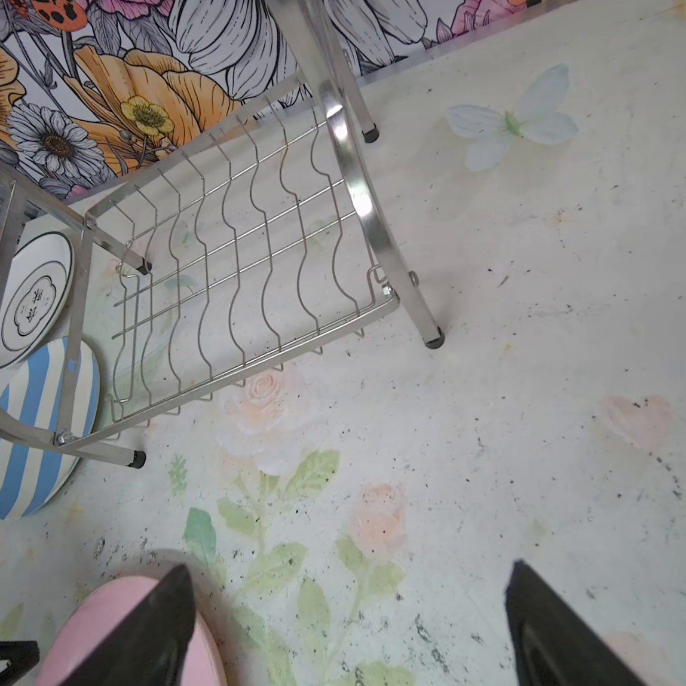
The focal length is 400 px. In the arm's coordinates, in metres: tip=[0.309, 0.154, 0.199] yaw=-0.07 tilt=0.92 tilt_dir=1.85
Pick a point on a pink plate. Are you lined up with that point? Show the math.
Pink plate: pixel (111, 601)
Where the gripper would land if it went straight down: (475, 549)
Offset right in the image ~ -0.294 m
Offset up in the image ~ -0.044 m
Image right, in the arm's axes = (cos(yaw), sin(yaw)) = (cos(-0.07), sin(-0.07)) = (0.998, -0.070)
Image up, in the arm's axes = (-sin(yaw), cos(yaw)) = (0.070, 0.998)
Move = offset right * image right + offset up * image up = -0.294 * (0.998, -0.070) + (-0.044) * (0.070, 0.998) = (-0.296, -0.023) m
Goal = tip + move = (0.309, 0.154) + (-0.296, -0.023) = (0.013, 0.131) m
Length of the move = sqrt((-0.296)**2 + (-0.023)**2) = 0.297 m
Lined up (within 0.02 m)? 0.297 >= 0.02, so no
